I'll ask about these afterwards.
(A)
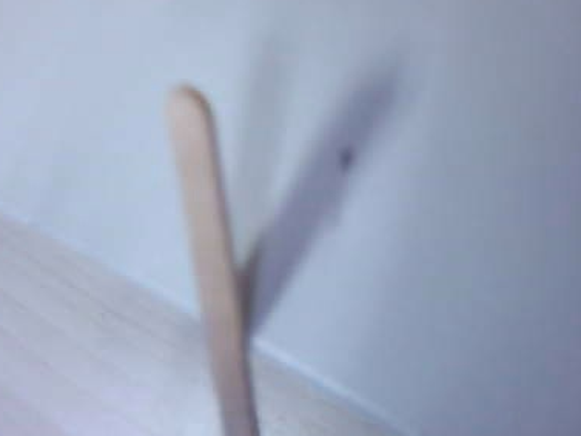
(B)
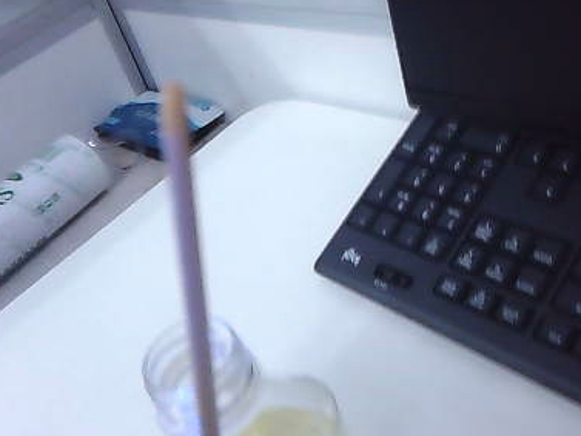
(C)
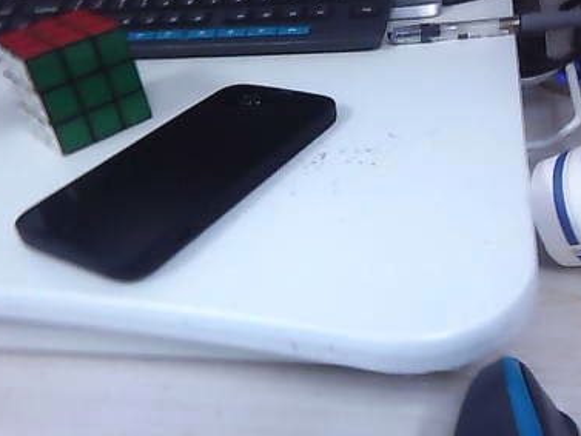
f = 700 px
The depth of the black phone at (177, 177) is thirty-four centimetres.
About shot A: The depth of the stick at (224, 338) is eight centimetres.
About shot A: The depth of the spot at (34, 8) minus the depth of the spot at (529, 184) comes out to five centimetres.
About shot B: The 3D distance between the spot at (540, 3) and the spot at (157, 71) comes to fifty-five centimetres.
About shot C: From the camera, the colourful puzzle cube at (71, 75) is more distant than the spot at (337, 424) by nine centimetres.
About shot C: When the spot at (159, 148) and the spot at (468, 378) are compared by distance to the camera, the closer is the spot at (468, 378).
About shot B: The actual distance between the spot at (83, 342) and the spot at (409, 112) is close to thirty-one centimetres.
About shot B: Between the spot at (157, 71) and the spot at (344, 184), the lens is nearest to the spot at (344, 184).
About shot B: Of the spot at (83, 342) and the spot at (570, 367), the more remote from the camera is the spot at (83, 342).
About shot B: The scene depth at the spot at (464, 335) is thirty-eight centimetres.
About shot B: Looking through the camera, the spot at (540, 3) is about thirty-four centimetres away.
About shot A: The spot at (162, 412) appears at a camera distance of seventeen centimetres.
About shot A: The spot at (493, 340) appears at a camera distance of six centimetres.
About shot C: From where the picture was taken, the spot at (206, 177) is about thirty-three centimetres away.
